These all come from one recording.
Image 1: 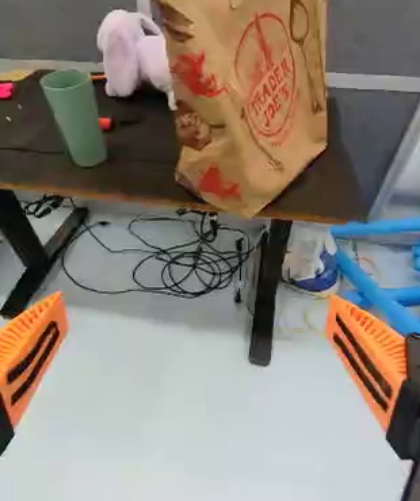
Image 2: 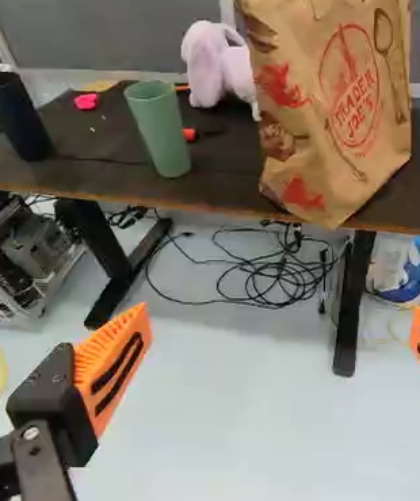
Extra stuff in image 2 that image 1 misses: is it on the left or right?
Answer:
Left.
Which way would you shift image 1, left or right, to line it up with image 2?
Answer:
Right.
